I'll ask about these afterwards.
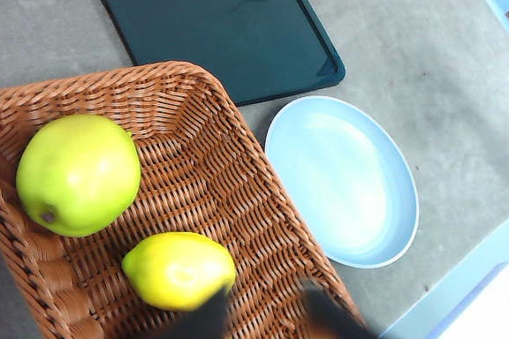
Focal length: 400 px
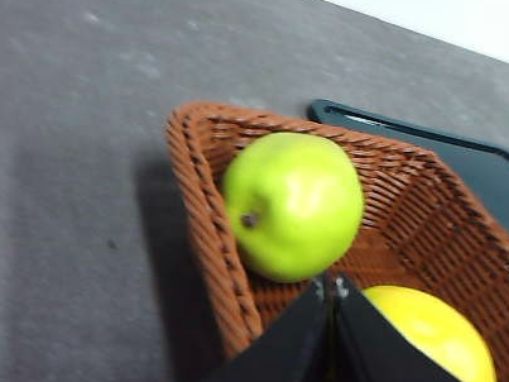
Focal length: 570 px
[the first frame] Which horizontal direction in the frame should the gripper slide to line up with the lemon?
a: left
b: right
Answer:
a
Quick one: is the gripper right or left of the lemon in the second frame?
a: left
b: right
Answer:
a
